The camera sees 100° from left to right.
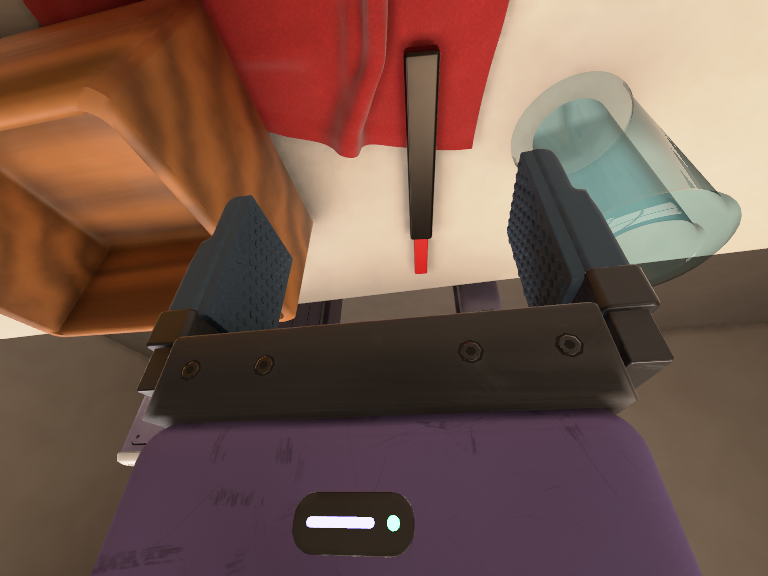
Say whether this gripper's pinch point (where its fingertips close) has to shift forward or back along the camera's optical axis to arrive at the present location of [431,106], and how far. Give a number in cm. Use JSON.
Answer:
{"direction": "forward", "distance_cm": 10.7}

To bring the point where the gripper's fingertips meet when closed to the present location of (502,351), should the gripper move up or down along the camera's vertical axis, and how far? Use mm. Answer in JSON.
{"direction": "down", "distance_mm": 41}

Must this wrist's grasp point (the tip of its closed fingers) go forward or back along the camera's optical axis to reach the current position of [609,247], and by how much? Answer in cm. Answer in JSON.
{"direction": "back", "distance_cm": 5.1}

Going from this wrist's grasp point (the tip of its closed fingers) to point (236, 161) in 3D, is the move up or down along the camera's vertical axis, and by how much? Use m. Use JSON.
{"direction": "up", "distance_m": 0.055}

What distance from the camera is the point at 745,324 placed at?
6.643ft

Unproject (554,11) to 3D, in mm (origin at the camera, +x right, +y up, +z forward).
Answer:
(108, 174, 204)

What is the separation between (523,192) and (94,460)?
305.1 centimetres

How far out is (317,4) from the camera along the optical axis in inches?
7.86

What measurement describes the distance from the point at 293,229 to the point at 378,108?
0.124m

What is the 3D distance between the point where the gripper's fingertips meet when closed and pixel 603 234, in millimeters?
73

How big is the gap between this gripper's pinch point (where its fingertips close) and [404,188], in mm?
201

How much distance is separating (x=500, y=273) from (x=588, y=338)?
1.264 feet

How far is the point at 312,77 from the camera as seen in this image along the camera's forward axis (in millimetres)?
232

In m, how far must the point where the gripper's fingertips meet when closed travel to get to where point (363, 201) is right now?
0.212

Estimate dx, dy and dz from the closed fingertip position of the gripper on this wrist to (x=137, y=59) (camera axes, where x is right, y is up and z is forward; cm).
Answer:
(-11.3, 7.5, 1.9)

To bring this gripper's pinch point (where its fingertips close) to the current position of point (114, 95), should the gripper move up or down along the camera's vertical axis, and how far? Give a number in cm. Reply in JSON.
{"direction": "up", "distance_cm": 5.0}

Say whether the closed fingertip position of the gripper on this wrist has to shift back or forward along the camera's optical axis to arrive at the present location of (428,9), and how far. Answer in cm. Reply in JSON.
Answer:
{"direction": "forward", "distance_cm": 7.1}

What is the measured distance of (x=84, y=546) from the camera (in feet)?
6.635

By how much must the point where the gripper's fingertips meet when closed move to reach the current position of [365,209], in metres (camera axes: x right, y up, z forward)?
(-0.021, 0.053, 0.211)

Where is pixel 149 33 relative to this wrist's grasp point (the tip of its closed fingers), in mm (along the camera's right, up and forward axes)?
(-116, 95, 30)
